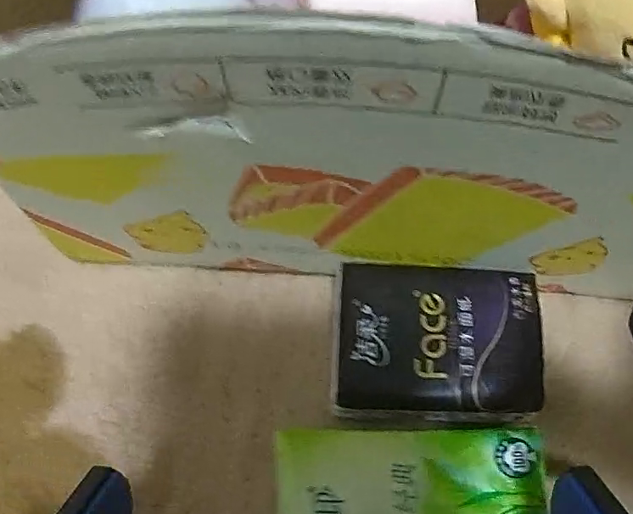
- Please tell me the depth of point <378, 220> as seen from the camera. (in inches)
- 5.6 inches.
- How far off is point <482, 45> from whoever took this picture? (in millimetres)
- 82 millimetres.
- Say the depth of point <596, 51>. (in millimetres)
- 132 millimetres.
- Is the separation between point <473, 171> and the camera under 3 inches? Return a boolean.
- False
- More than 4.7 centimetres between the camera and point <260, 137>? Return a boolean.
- True
